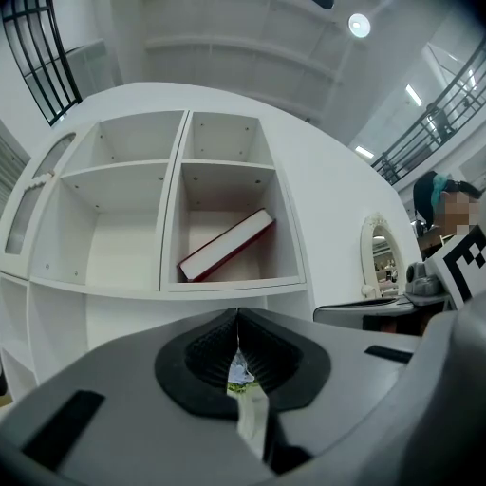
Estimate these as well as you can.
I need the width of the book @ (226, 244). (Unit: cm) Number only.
6.0
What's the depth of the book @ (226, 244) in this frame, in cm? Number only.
33.2
